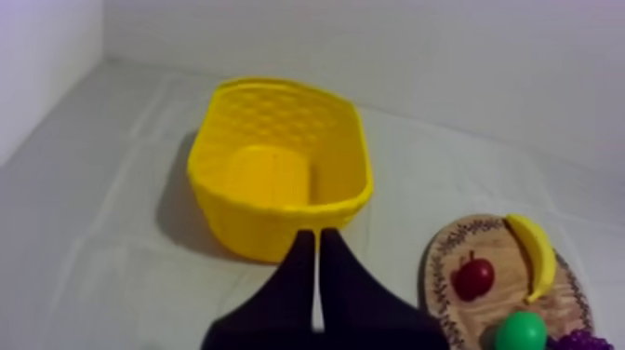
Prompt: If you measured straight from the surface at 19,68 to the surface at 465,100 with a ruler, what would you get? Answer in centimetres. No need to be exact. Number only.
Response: 86

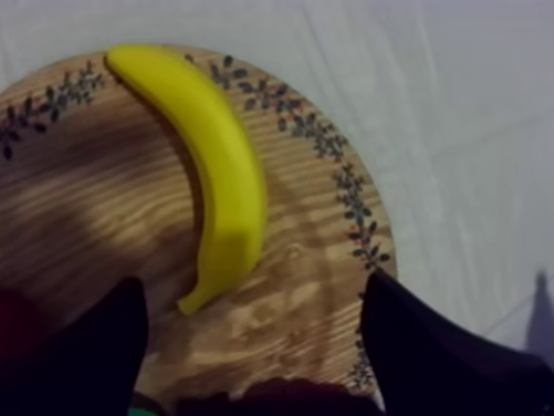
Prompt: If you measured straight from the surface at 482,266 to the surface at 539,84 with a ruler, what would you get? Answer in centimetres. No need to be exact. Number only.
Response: 22

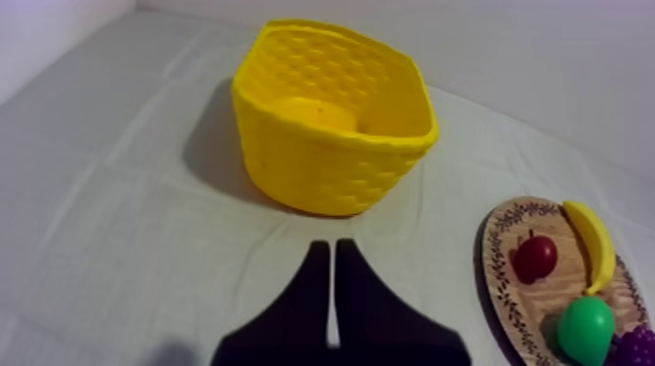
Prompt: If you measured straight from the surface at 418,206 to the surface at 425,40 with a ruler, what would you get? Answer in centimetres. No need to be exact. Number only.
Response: 38

